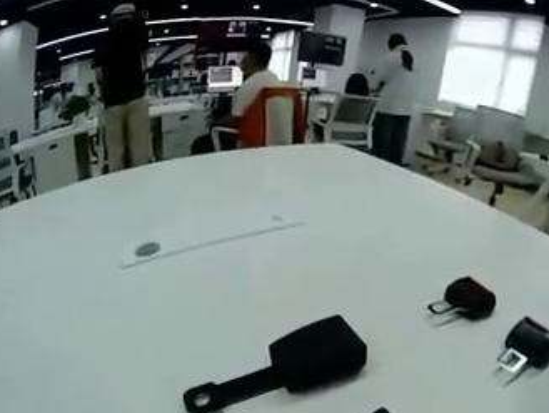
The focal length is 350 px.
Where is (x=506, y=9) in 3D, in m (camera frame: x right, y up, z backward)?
(3.263, 3.505, -4.232)

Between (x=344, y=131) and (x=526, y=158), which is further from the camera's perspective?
(x=344, y=131)

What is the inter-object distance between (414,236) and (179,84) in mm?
5342

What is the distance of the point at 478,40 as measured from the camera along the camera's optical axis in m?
4.79

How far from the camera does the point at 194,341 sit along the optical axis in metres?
0.32

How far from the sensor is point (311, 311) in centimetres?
35.6

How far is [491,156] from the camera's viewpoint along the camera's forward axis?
2.72 m

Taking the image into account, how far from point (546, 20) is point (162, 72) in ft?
19.61

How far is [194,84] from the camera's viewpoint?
498.4 cm

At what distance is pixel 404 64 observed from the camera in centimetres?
429.5

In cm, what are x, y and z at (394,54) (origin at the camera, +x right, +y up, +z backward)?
(145.4, 216.0, -437.7)

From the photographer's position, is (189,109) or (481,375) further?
(189,109)

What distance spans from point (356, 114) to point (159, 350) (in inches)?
169.95

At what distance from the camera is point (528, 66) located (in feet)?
13.40

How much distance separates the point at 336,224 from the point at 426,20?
6.68m

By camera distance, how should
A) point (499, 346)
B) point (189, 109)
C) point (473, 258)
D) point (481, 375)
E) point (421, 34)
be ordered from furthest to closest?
point (421, 34)
point (189, 109)
point (473, 258)
point (499, 346)
point (481, 375)

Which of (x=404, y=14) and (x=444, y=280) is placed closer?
(x=444, y=280)

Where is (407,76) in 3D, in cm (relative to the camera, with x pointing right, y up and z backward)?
(163.0, 182.8, -432.0)

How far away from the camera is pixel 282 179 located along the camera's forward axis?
2.657ft

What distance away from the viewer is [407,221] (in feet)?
1.95

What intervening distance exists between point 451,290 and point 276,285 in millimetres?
204

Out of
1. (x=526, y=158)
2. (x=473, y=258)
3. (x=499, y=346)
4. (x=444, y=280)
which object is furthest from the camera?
(x=526, y=158)

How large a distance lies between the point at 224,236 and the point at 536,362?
44.5cm
